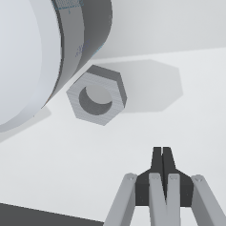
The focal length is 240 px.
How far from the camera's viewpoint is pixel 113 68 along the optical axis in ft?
0.608

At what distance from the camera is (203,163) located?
213 mm

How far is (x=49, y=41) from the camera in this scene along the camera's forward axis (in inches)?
2.85

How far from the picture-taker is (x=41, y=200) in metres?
0.265
